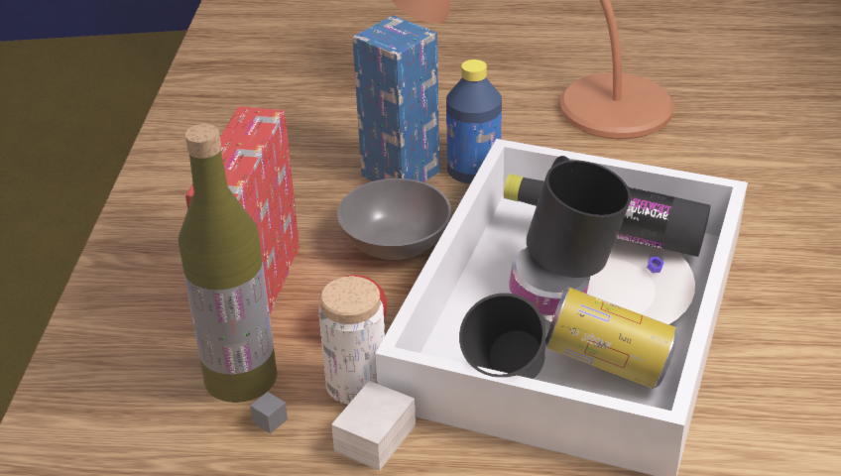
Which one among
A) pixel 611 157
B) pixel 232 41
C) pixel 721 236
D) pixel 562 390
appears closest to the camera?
pixel 562 390

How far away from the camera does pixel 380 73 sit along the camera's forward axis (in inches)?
56.57

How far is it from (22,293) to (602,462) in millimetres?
1989

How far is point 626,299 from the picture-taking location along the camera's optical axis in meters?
1.348

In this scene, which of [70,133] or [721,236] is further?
[70,133]

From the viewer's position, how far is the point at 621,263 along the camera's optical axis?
1.399m

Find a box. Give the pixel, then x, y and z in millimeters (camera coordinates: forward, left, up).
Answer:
[397, 100], at (1440, 27, 161)

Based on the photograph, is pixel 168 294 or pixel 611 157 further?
pixel 611 157

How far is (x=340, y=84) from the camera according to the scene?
174.4 cm

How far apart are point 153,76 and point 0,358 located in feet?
3.956

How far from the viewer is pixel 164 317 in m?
1.354

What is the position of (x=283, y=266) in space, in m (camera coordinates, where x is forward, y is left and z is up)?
(1.384, 0.155, -0.032)

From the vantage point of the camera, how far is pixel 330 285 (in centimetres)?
119.6

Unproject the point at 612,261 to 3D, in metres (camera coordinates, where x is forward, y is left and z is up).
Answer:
(1.402, -0.220, -0.027)

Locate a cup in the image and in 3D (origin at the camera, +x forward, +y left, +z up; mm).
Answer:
[504,336], at (1250, -86, -101)

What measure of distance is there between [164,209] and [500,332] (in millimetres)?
498

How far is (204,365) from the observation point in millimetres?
1234

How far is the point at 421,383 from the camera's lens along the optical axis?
119.3 cm

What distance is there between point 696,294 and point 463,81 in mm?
378
